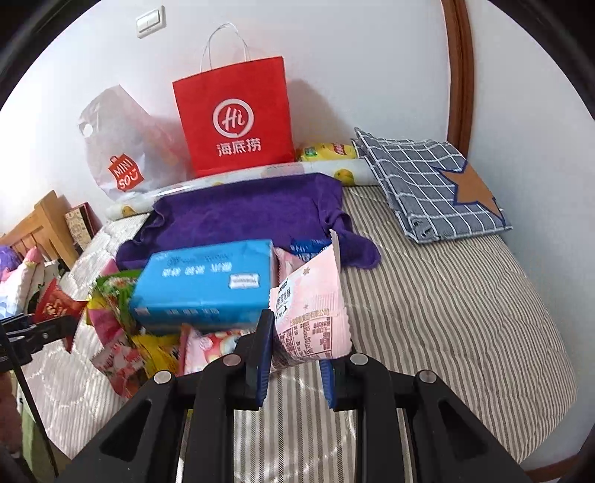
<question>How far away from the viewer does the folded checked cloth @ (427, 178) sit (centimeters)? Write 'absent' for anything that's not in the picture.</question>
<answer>37.5</answer>
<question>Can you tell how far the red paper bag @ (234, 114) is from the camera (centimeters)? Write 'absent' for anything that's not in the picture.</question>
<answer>37.8</answer>
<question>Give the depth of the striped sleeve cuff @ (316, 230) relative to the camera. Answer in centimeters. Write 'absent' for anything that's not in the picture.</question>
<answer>absent</answer>
